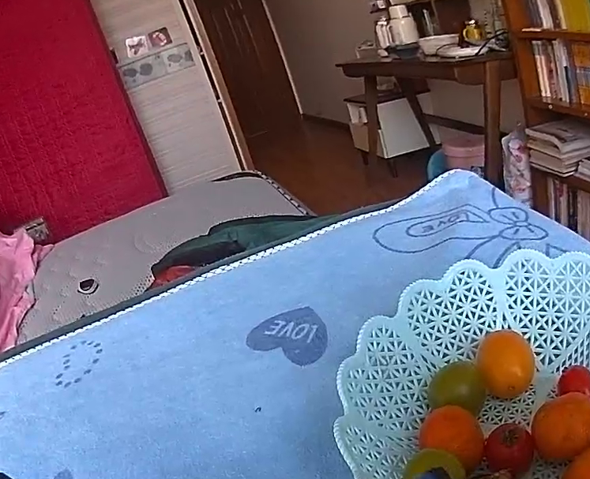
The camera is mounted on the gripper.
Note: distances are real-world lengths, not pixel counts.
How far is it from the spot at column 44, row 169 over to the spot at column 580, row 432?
310.3 cm
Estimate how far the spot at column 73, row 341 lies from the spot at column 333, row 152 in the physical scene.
344.3 cm
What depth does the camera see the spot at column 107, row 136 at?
282.2 cm
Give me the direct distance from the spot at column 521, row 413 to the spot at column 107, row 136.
296.7 cm
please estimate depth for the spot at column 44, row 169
274.4 cm
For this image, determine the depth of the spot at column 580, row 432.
19.6 cm
